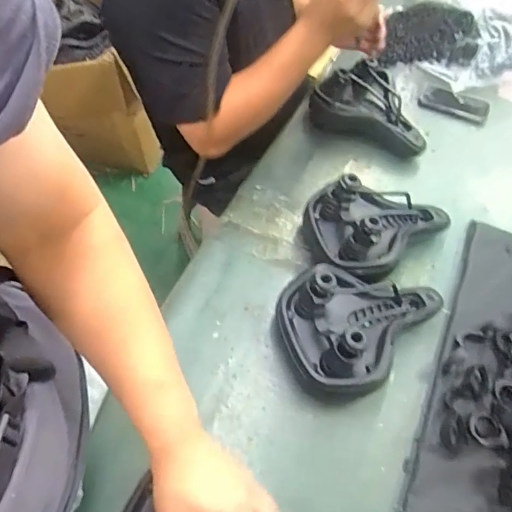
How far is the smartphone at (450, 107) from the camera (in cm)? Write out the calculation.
Opposite edges: (422, 93), (488, 115)
Physical size across the view ~ 15.8 cm
Size in the image = sqrt((488 - 422)**2 + (115 - 93)**2) = 70 px
Focal length ~ 450 px
Depth = focal length * physical size / size in the image = 450 * 15.8 / 70 = 101.6 cm
